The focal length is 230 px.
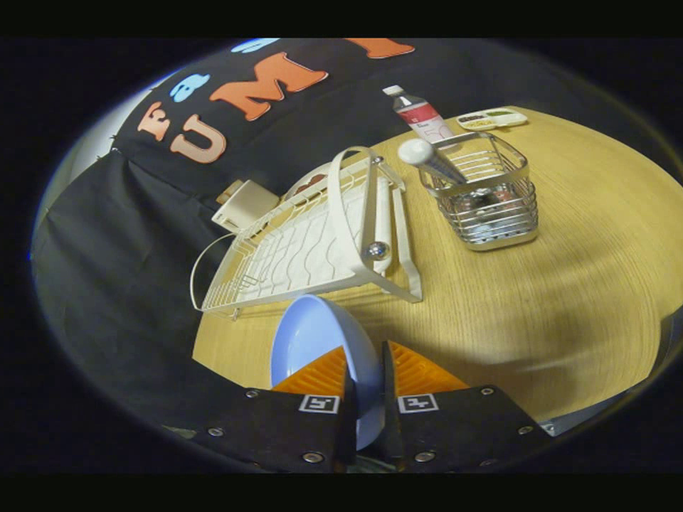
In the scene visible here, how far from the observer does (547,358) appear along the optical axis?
0.349 ft

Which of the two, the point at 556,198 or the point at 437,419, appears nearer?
the point at 437,419

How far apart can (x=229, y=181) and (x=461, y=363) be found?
3.121ft

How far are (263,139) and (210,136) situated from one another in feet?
0.711

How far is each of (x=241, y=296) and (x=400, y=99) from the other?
1.741 ft

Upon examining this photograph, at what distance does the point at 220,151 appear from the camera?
67.2 cm

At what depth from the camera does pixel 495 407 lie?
5.4 cm

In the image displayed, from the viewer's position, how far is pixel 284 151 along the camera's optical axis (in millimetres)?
670

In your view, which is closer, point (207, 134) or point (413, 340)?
point (413, 340)

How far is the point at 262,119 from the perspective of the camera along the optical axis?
0.567 meters

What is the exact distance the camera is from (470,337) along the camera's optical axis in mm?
166

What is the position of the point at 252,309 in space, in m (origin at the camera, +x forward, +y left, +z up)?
(0.445, 0.186, -0.124)

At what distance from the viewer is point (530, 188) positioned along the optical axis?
12.6 centimetres

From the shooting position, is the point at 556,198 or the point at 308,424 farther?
the point at 556,198

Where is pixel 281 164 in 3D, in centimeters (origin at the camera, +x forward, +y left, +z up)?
(72.0, 20.9, 35.6)

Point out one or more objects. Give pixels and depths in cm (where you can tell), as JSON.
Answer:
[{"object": "small pale flat tray", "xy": [491, 118], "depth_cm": 28.1}, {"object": "square chrome wire basket", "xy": [491, 199]}, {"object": "white wire dish rack", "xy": [307, 249]}, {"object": "pale blue round plate", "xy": [314, 342]}, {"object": "round light-wood table", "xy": [576, 284]}, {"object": "red label", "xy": [420, 114], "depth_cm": 28.8}]

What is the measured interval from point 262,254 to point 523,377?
1.754ft

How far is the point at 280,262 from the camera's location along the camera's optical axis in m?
0.446
